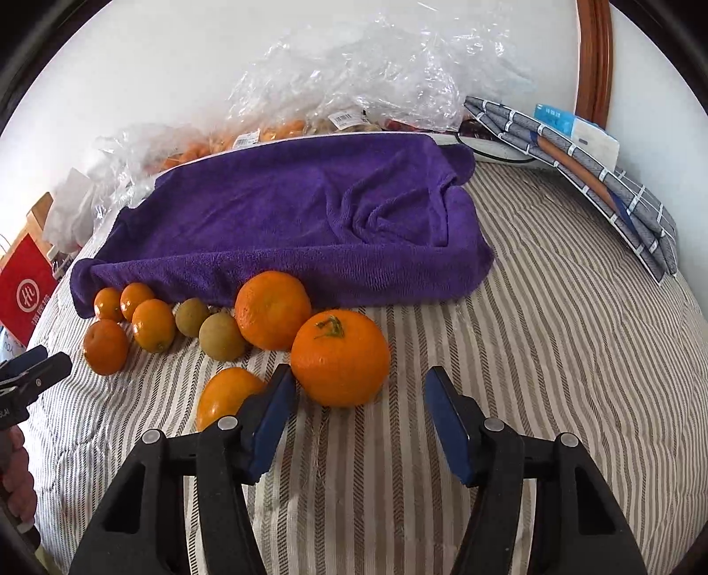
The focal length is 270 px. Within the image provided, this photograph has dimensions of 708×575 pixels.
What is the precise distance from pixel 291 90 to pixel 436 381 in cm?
45.7

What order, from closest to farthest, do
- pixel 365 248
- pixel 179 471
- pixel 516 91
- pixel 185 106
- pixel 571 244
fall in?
pixel 179 471 → pixel 365 248 → pixel 571 244 → pixel 516 91 → pixel 185 106

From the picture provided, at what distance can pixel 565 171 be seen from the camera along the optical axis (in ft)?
0.667

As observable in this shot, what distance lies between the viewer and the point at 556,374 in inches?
4.56

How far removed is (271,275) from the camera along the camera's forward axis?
5.13 inches

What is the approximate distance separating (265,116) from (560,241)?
0.441 metres

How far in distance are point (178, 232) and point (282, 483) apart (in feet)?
0.817

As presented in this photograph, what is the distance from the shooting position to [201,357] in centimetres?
14.1

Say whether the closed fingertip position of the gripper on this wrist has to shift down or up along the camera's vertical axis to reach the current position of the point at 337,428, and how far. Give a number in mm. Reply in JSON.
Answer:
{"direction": "down", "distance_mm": 20}

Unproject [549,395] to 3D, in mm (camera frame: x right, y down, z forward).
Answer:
(98, 49, 110)

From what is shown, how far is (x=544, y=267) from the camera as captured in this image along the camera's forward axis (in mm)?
166

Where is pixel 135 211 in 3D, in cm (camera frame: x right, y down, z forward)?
(-25.5, -10.3, 22.0)

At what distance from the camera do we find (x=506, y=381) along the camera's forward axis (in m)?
0.119

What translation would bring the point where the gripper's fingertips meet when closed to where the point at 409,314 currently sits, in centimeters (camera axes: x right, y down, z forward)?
(2.7, -2.9, 2.1)

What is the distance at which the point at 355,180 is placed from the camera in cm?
23.4

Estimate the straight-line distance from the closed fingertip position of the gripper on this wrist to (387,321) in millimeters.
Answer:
35

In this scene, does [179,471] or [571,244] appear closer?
[179,471]

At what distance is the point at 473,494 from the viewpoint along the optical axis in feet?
0.281

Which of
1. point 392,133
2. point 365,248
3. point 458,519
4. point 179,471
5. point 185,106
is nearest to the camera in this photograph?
point 179,471

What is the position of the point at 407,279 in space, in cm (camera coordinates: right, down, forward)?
(2.4, -1.1, 13.5)

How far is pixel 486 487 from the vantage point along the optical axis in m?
0.047

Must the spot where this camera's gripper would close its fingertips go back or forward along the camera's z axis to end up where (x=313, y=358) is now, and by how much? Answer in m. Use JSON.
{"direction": "back", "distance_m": 0.028}

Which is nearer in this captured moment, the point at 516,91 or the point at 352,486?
the point at 352,486

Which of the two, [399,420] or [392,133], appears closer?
[399,420]

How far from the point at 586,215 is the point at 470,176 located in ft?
0.480

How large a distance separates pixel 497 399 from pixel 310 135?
0.369 meters
